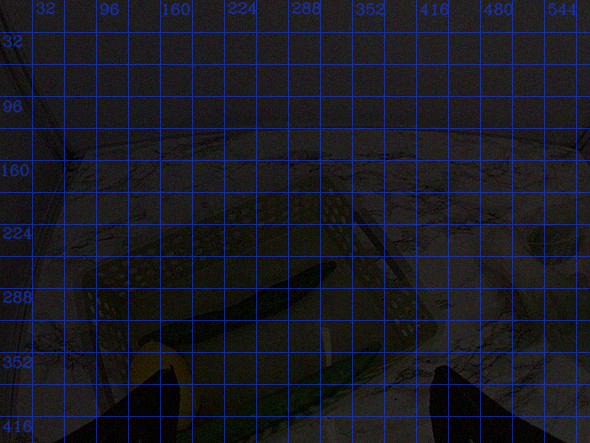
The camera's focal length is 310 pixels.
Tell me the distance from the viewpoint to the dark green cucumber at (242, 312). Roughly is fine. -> About 30 centimeters.
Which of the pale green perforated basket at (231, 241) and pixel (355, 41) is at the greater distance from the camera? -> Pixel (355, 41).
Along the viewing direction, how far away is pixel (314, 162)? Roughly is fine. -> About 46 centimeters.
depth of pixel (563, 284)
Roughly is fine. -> About 27 centimeters.
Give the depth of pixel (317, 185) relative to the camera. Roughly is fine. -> About 34 centimeters.
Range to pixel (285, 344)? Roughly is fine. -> About 31 centimeters.
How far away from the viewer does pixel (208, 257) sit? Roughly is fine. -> About 34 centimeters.
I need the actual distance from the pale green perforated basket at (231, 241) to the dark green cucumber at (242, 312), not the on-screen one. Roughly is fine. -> About 8 centimeters.
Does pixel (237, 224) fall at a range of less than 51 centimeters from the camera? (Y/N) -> Y.
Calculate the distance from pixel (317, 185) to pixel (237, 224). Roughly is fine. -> About 10 centimeters.
